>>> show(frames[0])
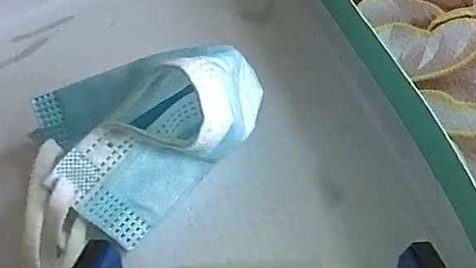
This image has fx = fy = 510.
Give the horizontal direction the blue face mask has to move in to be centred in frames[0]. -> right
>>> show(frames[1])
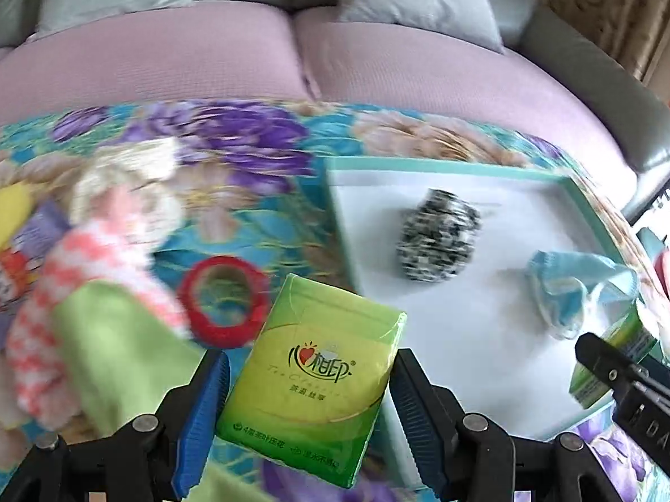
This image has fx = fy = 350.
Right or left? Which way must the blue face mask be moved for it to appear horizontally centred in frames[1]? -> left
